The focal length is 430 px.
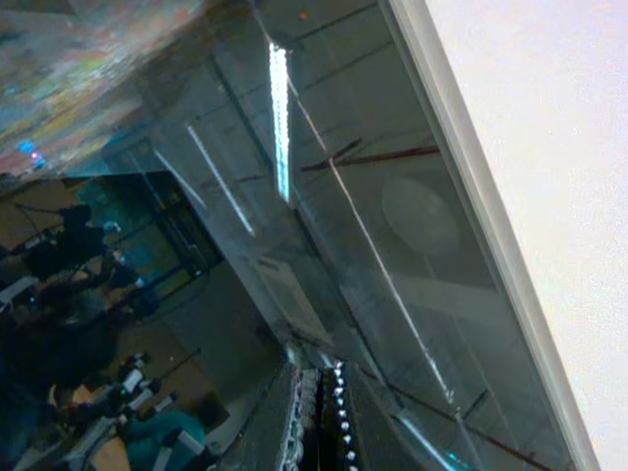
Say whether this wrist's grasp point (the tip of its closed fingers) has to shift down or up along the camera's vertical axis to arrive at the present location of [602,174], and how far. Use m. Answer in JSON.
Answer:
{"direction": "up", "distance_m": 0.168}

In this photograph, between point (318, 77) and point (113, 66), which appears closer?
point (113, 66)

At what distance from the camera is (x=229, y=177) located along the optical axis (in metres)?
3.499

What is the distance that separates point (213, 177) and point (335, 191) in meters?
1.175

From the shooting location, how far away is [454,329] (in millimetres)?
3031

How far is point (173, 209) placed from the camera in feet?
11.456

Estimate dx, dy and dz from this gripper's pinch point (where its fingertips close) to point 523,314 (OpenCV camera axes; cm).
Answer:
(46.9, 14.3, 84.6)

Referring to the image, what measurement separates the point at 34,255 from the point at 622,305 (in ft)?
8.484

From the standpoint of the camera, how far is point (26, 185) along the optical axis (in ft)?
9.520

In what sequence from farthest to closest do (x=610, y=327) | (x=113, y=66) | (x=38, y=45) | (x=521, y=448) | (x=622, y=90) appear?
(x=521, y=448), (x=113, y=66), (x=38, y=45), (x=610, y=327), (x=622, y=90)

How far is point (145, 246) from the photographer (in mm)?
3352

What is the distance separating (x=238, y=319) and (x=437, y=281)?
1.730m

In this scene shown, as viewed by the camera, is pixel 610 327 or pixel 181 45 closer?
pixel 610 327

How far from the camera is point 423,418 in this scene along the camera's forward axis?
12.471ft

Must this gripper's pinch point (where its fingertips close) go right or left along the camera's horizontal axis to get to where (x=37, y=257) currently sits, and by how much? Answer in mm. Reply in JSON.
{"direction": "left", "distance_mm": 1495}

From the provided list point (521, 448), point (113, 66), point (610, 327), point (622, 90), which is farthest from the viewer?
point (521, 448)

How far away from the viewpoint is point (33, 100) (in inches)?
78.80

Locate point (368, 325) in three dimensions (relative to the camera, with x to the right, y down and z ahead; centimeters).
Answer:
(46.9, 77.3, 366.5)

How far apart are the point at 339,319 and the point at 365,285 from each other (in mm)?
669

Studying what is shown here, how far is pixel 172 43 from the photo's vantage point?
2305 millimetres

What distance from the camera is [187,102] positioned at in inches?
128.19

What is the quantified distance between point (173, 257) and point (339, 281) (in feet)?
4.531

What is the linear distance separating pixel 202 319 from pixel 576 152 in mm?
3153

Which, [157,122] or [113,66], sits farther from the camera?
[157,122]

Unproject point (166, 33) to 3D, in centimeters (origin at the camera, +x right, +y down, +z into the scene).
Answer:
(-71.8, -98.7, 207.4)

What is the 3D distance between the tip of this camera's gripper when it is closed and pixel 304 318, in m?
3.845

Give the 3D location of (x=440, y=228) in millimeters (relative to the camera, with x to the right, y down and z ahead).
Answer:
(588, -33, 1972)
